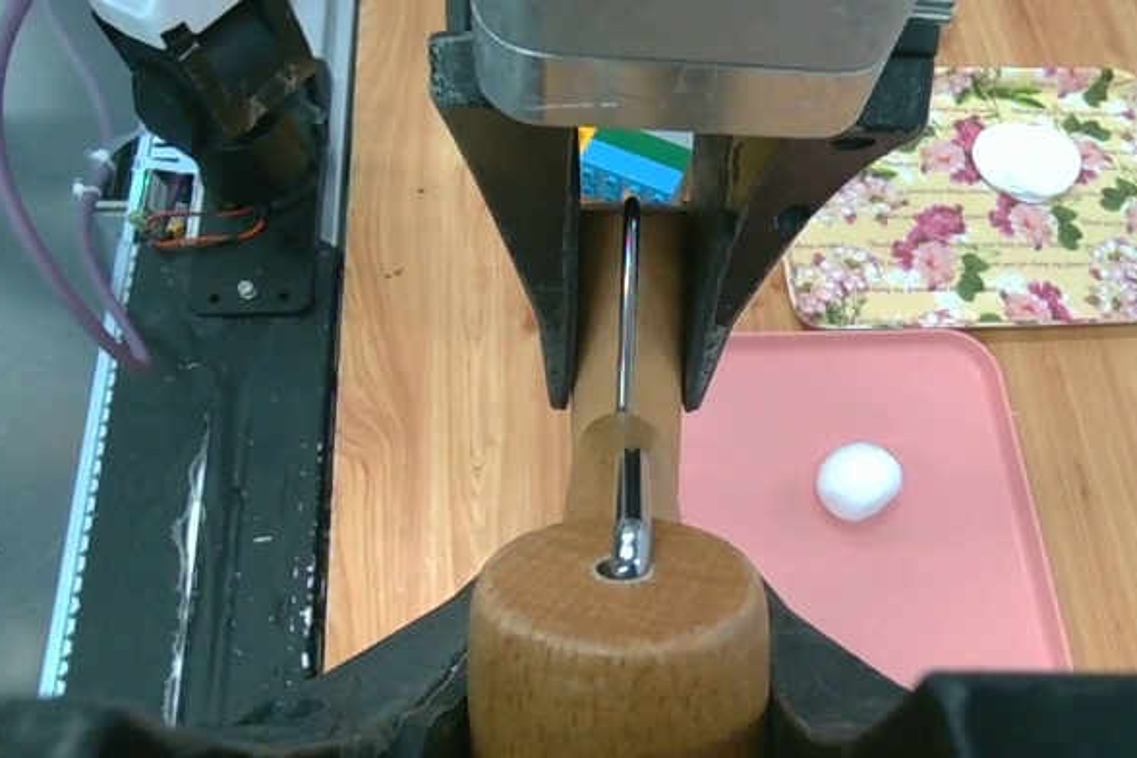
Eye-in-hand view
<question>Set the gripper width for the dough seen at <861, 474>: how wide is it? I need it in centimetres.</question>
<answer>Looks like 4.5 centimetres.</answer>
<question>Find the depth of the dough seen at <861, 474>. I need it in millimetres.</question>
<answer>452 millimetres or so.</answer>
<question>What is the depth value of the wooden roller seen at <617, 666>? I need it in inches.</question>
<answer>Roughly 3.2 inches.</answer>
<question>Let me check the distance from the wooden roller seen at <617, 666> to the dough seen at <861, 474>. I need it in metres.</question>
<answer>Straight line: 0.387 metres.</answer>
